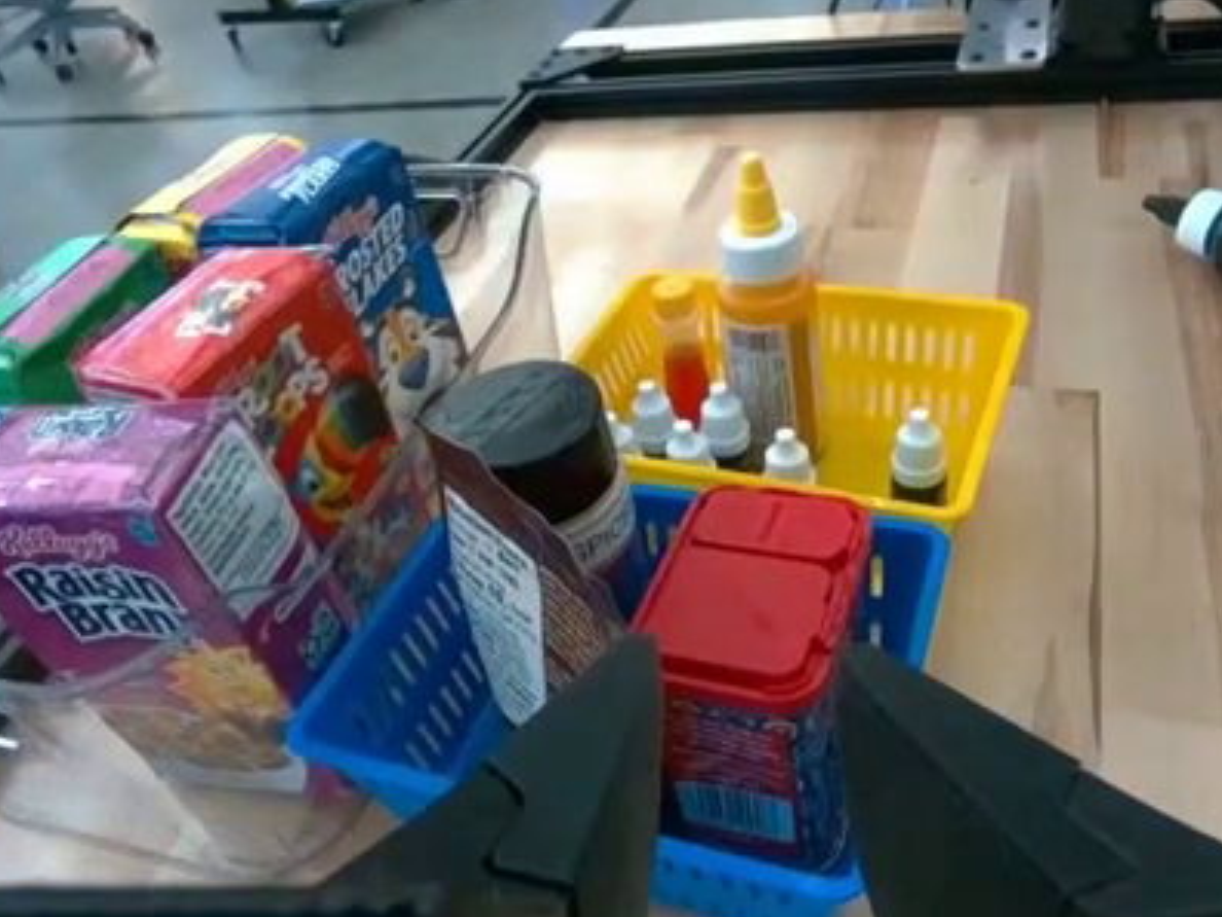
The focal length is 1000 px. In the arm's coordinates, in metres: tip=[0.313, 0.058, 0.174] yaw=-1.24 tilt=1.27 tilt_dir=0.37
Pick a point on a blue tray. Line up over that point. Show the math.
Blue tray: at (402, 714)
Where the gripper would land: below the picture
Gap right in the picture ≈ -0.105 m
Gap up in the picture ≈ 0.123 m
Picture right, in the arm's axes = (cos(yaw), sin(yaw)) = (cos(-1.24), sin(-1.24)) = (0.325, -0.946)
Picture up, in the arm's axes = (-sin(yaw), cos(yaw)) = (0.946, 0.325)
Move = gap right · picture right + gap up · picture up = -0.105 · (0.325, -0.946) + 0.123 · (0.946, 0.325) = (0.082, 0.139) m
New position = tip + move = (0.313, 0.058) + (0.082, 0.139) = (0.395, 0.197) m
Length of the move = √(0.082² + 0.139²) = 0.161 m
Lined up to begin with (within 0.02 m)? 0.161 ≥ 0.02, so no
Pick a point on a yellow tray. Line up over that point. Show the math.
Yellow tray: at (973, 344)
Where the gripper would land: below the picture
Gap right in the picture ≈ 0.088 m
Gap up in the picture ≈ 0.239 m
Picture right, in the arm's axes = (cos(yaw), sin(yaw)) = (cos(-1.24), sin(-1.24)) = (0.325, -0.946)
Picture up, in the arm's axes = (-sin(yaw), cos(yaw)) = (0.946, 0.325)
Move = gap right · picture right + gap up · picture up = 0.088 · (0.325, -0.946) + 0.239 · (0.946, 0.325) = (0.255, -0.006) m
New position = tip + move = (0.313, 0.058) + (0.255, -0.006) = (0.568, 0.052) m
Length of the move = √(0.255² + (-0.006)²) = 0.255 m
Lined up to begin with (within 0.02 m)? 0.255 ≥ 0.02, so no
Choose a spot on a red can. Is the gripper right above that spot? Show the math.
Red can: at (748, 668)
Where the gripper would land: below the picture
Gap right in the picture ≈ -0.001 m
Gap up in the picture ≈ 0.077 m
Picture right, in the arm's axes = (cos(yaw), sin(yaw)) = (cos(-1.24), sin(-1.24)) = (0.325, -0.946)
Picture up, in the arm's axes = (-sin(yaw), cos(yaw)) = (0.946, 0.325)
Move = gap right · picture right + gap up · picture up = -0.001 · (0.325, -0.946) + 0.077 · (0.946, 0.325) = (0.073, 0.026) m
New position = tip + move = (0.313, 0.058) + (0.073, 0.026) = (0.386, 0.084) m
Length of the move = √(0.073² + 0.026²) = 0.077 m
Lined up (within 0.02 m)? 0.077 ≥ 0.02, so no
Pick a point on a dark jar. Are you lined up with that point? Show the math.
Dark jar: at (529, 452)
Where the gripper would land: below the picture
Gap right in the picture ≈ -0.048 m
Gap up in the picture ≈ 0.124 m
Picture right, in the arm's axes = (cos(yaw), sin(yaw)) = (cos(-1.24), sin(-1.24)) = (0.325, -0.946)
Picture up, in the arm's axes = (-sin(yaw), cos(yaw)) = (0.946, 0.325)
Move = gap right · picture right + gap up · picture up = -0.048 · (0.325, -0.946) + 0.124 · (0.946, 0.325) = (0.102, 0.086) m
New position = tip + move = (0.313, 0.058) + (0.102, 0.086) = (0.415, 0.144) m
Length of the move = √(0.102² + 0.086²) = 0.133 m
Lined up (within 0.02 m)? 0.133 ≥ 0.02, so no
